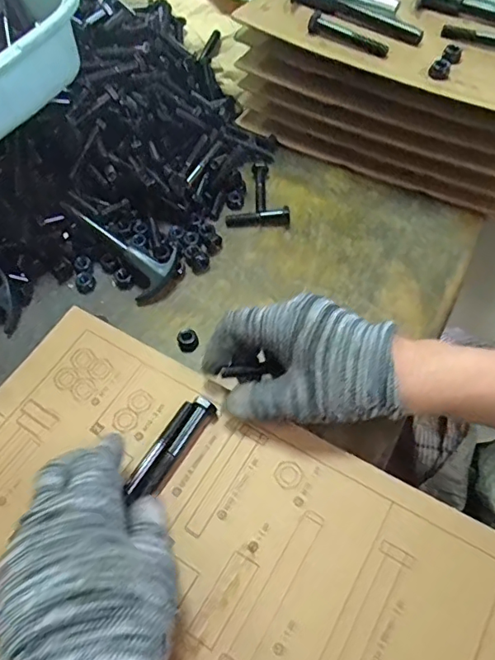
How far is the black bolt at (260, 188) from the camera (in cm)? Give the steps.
Opposite edges: (260, 163), (260, 213)
True size ≈ 4.8 cm
Size in the image = 213 − 163 = 50 px
Focal length ≈ 520 px
Distance = focal length × true size ÷ size in the image = 520 × 4.8 ÷ 50 = 49.9 cm
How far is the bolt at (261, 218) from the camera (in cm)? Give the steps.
Opposite edges: (226, 217), (290, 217)
True size ≈ 5.9 cm
Size in the image = 290 − 226 = 64 px
Distance = focal length × true size ÷ size in the image = 520 × 5.9 ÷ 64 = 47.9 cm
